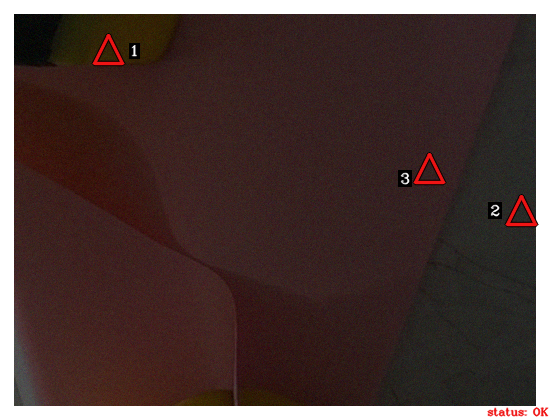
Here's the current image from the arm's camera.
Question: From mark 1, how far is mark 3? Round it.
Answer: approximately 5 cm

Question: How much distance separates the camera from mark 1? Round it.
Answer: approximately 7 cm

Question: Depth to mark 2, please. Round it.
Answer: approximately 9 cm

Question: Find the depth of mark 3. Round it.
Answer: approximately 9 cm

